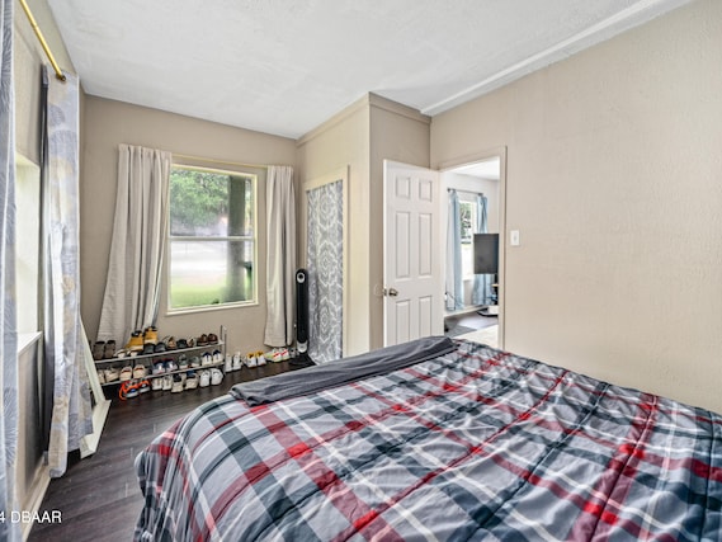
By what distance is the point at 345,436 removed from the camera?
108cm

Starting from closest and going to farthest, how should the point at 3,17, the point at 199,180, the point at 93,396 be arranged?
the point at 3,17 → the point at 93,396 → the point at 199,180

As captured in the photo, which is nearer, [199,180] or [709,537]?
[709,537]

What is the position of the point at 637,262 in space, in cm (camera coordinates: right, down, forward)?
(161, -5, 195)

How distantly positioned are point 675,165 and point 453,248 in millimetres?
4082

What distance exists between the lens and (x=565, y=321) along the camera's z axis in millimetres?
2290

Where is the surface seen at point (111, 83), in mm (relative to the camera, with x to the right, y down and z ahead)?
(-1975, -1485, 2721)

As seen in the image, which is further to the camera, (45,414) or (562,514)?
(45,414)

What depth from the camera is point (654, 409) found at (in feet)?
4.07

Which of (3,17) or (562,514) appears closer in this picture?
(562,514)

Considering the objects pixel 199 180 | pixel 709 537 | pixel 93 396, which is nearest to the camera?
pixel 709 537

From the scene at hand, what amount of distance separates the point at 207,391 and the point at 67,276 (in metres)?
1.58

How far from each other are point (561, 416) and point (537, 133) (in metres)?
2.00

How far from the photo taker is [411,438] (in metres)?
1.07

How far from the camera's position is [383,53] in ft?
7.44

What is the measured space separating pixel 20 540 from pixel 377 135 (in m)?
3.00

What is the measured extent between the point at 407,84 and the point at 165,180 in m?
2.35

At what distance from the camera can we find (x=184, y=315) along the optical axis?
11.3 feet

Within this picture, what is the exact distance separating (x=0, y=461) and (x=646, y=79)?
3.25m

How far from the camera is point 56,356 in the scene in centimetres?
188

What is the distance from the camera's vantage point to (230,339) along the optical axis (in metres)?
3.68

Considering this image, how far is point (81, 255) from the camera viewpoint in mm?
2945

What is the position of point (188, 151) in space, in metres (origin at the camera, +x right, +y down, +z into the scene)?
(-1.69, -1.17, 3.37)
